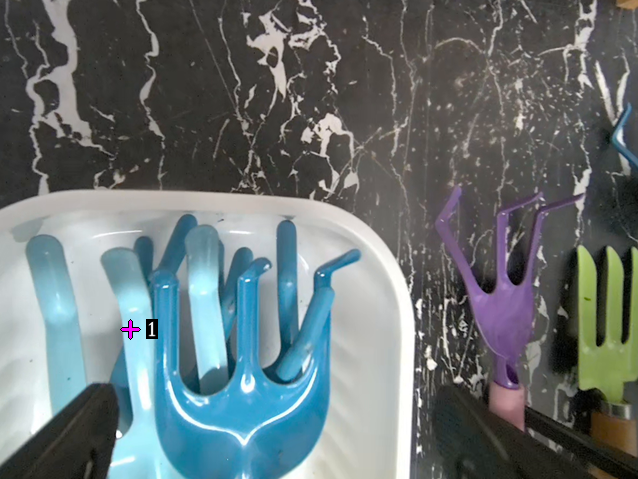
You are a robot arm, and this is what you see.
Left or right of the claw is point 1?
left
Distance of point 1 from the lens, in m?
0.125
